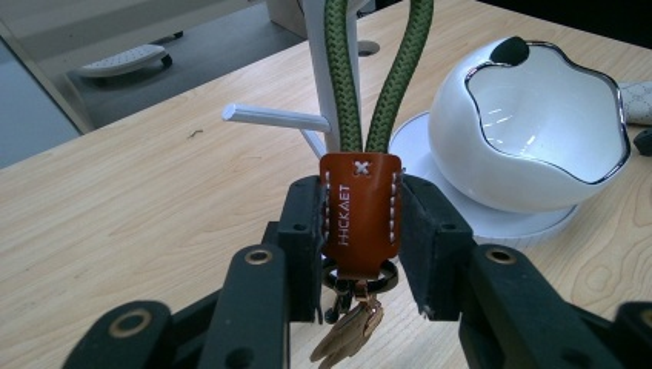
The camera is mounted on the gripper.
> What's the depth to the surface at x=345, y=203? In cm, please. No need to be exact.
9 centimetres
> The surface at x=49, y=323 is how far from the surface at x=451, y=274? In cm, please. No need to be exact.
30 centimetres
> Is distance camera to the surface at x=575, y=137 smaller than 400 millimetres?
Yes
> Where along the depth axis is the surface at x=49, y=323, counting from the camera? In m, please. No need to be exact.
0.25 metres
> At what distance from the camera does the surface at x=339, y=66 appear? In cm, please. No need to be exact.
10 centimetres
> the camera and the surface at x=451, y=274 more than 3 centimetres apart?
Yes
